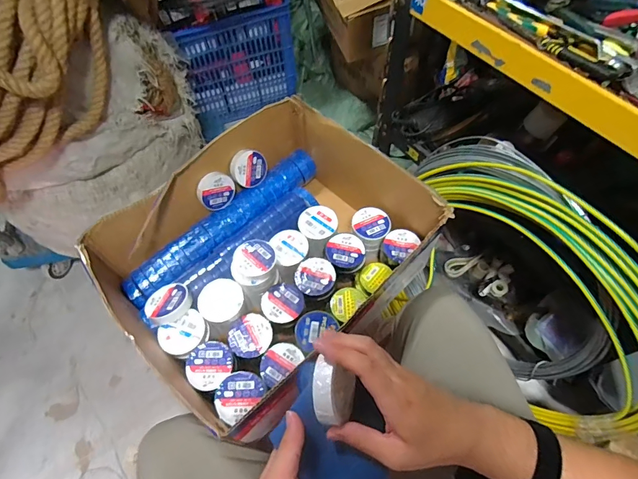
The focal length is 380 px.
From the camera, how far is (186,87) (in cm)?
98.4

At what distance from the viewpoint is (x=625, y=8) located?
1.910 ft

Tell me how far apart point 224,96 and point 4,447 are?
1227 mm

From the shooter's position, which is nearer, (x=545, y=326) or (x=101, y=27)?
(x=101, y=27)

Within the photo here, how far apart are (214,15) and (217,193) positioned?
0.81 meters

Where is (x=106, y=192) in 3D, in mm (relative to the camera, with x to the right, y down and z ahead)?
(-498, -111, 900)

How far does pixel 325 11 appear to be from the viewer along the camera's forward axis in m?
1.22

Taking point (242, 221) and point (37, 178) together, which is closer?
point (242, 221)

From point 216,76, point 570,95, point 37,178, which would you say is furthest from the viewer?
point 216,76

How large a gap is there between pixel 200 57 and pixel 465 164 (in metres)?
0.96

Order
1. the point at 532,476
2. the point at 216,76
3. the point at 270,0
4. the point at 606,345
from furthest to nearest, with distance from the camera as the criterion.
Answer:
1. the point at 216,76
2. the point at 270,0
3. the point at 606,345
4. the point at 532,476

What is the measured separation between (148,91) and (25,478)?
38.68 inches

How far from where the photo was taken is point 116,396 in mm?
1045

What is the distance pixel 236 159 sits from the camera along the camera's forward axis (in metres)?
0.68

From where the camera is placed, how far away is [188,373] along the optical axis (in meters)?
0.54

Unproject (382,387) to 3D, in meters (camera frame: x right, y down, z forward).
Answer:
(0.054, 0.124, 0.323)

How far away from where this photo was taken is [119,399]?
3.424 ft

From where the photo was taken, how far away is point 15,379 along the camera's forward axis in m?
1.06

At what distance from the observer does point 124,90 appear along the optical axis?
2.629ft

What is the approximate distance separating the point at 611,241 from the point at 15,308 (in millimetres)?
1510

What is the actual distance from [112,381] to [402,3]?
45.07 inches

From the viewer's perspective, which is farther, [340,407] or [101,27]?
[101,27]

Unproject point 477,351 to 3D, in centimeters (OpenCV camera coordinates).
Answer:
(22.7, 16.1, 55.3)
